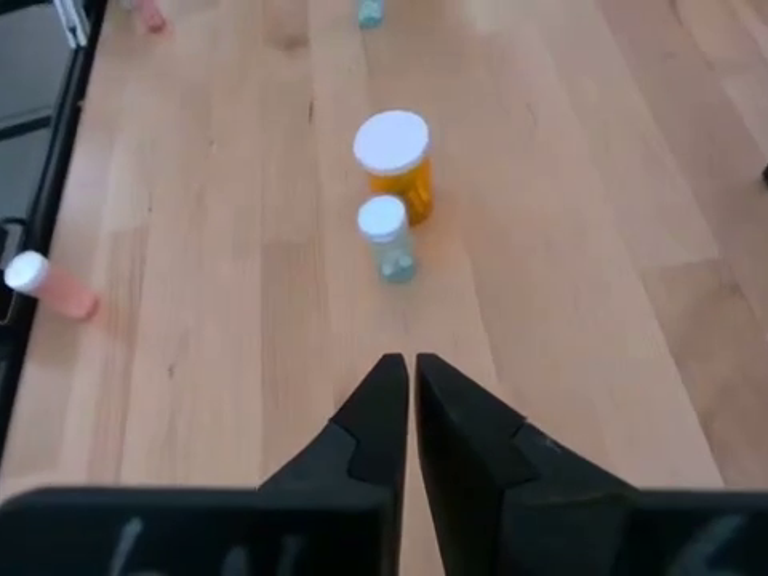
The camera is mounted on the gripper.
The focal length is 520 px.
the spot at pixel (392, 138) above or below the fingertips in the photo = above
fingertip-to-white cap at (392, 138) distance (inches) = 9
